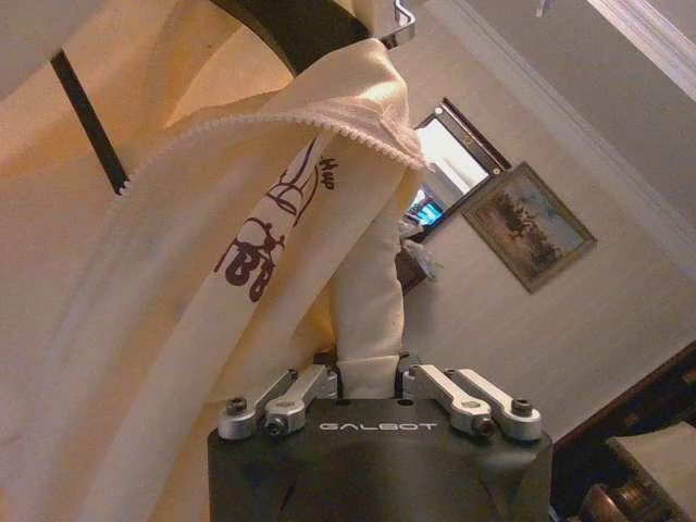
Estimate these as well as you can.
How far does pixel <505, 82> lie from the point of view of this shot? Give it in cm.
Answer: Roughly 333.2 centimetres from the viewpoint.
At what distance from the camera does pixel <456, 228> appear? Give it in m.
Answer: Somewhere near 3.389 metres.
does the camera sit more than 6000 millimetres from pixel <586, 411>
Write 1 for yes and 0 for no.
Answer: 0
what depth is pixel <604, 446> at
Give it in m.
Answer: It's 2.901 metres away.
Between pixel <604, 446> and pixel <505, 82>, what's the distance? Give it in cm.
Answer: Just about 277.4 centimetres.
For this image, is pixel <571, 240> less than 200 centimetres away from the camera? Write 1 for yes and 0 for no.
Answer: 0
